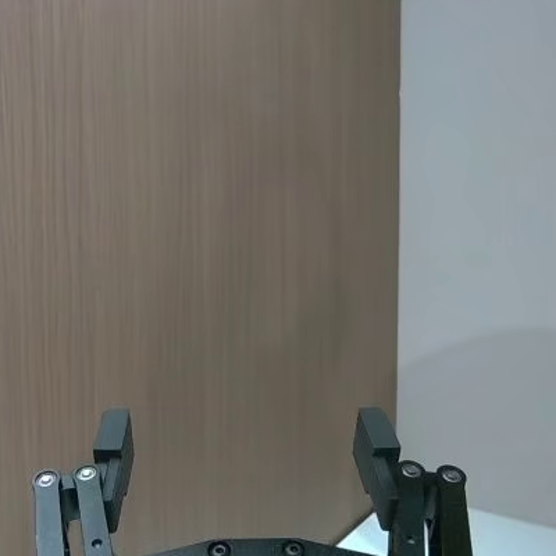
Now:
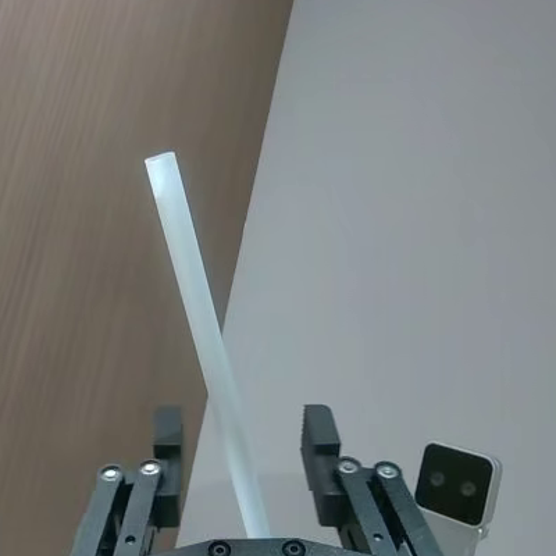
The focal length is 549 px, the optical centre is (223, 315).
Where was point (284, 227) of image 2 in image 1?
[449, 54]
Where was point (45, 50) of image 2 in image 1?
out of view
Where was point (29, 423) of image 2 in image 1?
[230, 317]
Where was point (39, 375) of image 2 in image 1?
[228, 269]
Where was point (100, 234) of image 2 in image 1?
[251, 110]
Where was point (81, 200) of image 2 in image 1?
[224, 78]
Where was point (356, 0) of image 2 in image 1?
out of view
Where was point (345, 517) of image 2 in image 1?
on the gripper
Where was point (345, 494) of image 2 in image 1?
on the gripper
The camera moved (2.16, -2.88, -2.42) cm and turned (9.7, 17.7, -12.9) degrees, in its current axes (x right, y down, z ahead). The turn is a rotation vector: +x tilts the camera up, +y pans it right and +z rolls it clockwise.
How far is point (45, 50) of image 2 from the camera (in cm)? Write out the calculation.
Match in image 1: out of view, so can't triangulate
Depth by eye ≈ 42.7 cm
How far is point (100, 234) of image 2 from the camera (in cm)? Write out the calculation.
Match in image 1: (251, 110)
Lens distortion: small
With the camera's turn undone = (251, 110) rotated by (-9.7, -17.7, 12.9) degrees = (116, 199)
Parallax in y = 199 - 234 = -35 px
Pixels from centre = 199 - 315 = -116 px
Depth = (focal length · move down - pixels from centre · move ahead) / parallax = (549 · (-2.88) - (-116) · (-2.42)) / (-35) = (-1581.12 - 280.72) / (-35) = -1861.84 / (-35) = 53.2 cm
